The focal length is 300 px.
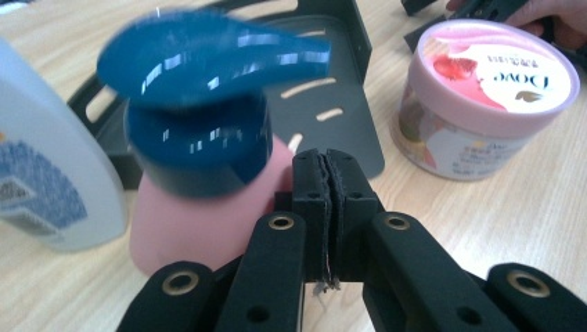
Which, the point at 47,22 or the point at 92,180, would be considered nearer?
the point at 92,180

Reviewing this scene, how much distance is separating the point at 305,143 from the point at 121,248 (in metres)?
0.14

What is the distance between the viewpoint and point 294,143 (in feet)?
0.78

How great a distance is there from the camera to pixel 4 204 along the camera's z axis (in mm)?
135

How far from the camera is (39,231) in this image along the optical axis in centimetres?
15.8

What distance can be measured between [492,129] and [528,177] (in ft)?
0.28

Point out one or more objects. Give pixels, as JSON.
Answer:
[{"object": "pink pump bottle", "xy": [201, 201]}]

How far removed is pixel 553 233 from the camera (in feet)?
0.65

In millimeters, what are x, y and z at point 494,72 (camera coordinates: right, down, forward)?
(123, -57, 182)

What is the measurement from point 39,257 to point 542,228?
0.32 metres

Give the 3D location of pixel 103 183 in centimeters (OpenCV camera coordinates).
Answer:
(-10.0, 0.9, 15.6)

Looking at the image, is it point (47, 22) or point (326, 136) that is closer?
point (326, 136)

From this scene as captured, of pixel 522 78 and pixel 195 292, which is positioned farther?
pixel 522 78

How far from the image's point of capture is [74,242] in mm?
176

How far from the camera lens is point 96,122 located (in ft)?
0.76

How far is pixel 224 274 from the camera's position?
0.214 ft

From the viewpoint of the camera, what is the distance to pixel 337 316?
166 millimetres

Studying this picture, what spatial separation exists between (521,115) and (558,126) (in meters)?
0.14
